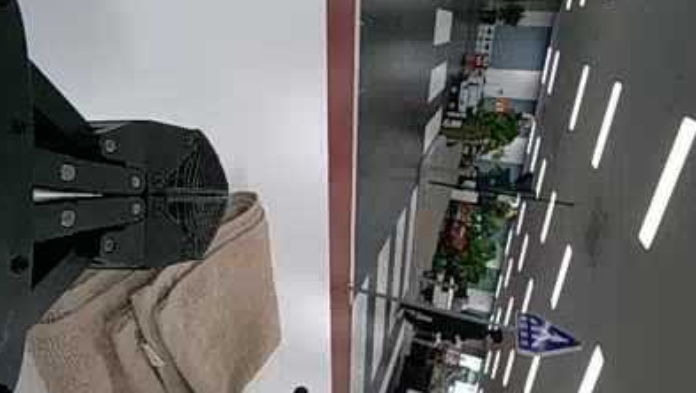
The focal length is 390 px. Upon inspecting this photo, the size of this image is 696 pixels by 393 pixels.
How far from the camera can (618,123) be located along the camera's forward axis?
5094 millimetres

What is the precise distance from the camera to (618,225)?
14.751 ft

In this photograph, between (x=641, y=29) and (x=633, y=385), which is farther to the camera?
(x=641, y=29)

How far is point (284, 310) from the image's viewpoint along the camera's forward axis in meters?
0.572

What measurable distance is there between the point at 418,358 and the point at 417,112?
243.55 inches

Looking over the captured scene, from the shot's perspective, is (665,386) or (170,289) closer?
(170,289)

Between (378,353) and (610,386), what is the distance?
9.578ft

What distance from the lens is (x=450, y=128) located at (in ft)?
28.507

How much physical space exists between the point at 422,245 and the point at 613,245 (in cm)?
420.0

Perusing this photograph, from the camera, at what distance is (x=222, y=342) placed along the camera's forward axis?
1.163 ft

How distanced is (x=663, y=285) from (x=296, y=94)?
13.282 ft

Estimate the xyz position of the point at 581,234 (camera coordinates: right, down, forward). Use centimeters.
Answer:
(367.4, 59.8, 593.1)

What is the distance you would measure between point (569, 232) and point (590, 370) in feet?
8.997

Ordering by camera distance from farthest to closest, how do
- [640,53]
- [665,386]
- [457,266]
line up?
1. [457,266]
2. [640,53]
3. [665,386]

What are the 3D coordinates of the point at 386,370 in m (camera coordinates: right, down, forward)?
(0.686, 3.068, 6.723)

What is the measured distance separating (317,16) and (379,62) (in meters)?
3.347

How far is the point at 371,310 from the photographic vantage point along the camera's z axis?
4.904 metres

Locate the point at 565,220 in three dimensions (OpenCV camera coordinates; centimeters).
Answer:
(405.8, 44.4, 704.1)

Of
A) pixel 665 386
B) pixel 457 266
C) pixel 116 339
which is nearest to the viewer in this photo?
pixel 116 339

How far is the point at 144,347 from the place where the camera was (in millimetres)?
271

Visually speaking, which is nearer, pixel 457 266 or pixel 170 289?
pixel 170 289

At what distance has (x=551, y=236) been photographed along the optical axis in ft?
26.403

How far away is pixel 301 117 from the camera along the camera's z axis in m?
0.518
